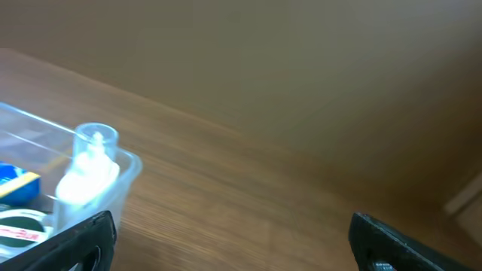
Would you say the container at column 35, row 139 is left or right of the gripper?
left

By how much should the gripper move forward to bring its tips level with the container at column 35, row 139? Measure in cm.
approximately 17.9 cm

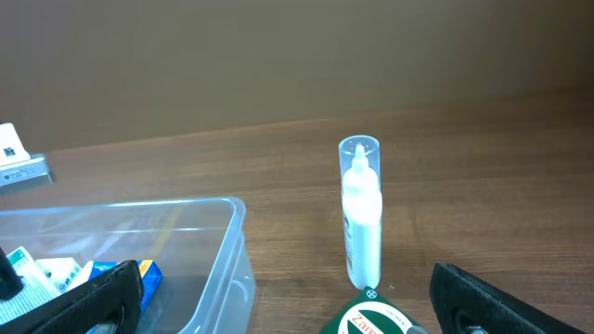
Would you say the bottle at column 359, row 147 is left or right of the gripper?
right

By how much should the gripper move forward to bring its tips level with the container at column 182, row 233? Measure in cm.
approximately 17.0 cm

